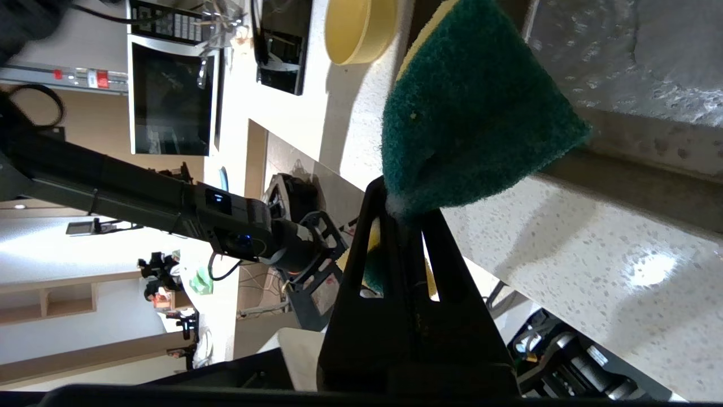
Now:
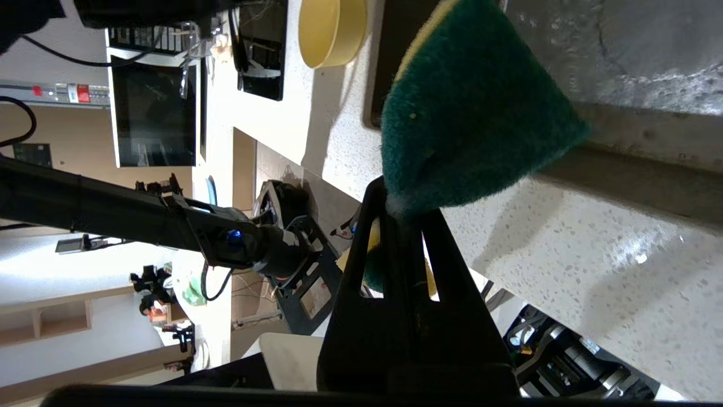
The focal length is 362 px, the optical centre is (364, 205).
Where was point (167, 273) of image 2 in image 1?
[175, 261]
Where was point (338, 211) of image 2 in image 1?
[346, 208]
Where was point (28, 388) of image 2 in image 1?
[33, 366]
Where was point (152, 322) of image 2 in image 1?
[156, 308]
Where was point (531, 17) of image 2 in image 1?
[561, 23]
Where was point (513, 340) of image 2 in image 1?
[518, 347]
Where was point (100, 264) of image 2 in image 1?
[109, 248]
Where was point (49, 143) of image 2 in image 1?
[64, 127]
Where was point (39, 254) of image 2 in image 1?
[49, 234]
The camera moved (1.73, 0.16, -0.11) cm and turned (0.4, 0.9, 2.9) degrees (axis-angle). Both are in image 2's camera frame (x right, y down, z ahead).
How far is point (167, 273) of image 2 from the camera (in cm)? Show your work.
Same point in image 1: (175, 261)
Lens distortion: small
Without the rotation = (175, 261) rotated by (-0.4, -0.9, -2.9) degrees = (171, 274)
Parallax in x = 171 - 167 = 4 px, too small to triangulate
Estimated depth ≈ 195.4 cm
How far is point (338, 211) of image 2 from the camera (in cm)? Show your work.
Same point in image 1: (346, 208)
Lens distortion: small
Without the rotation = (346, 208) rotated by (-0.4, -0.9, -2.9) degrees = (341, 212)
Parallax in x = 341 - 338 = 3 px, too small to triangulate
Estimated depth ≈ 227.7 cm
